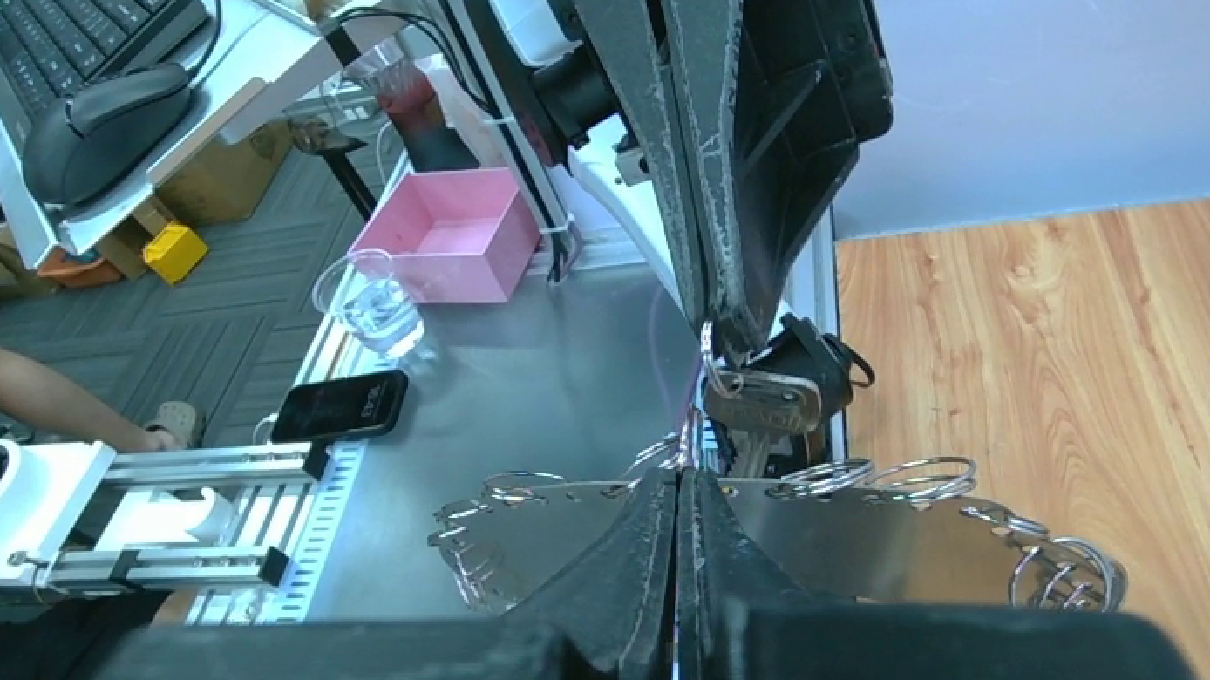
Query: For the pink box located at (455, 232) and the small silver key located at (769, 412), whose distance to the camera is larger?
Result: the pink box
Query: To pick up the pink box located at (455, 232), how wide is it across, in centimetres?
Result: about 20 cm
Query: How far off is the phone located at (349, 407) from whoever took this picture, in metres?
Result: about 0.77 m
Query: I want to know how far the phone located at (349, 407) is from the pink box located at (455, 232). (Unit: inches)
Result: about 10 in
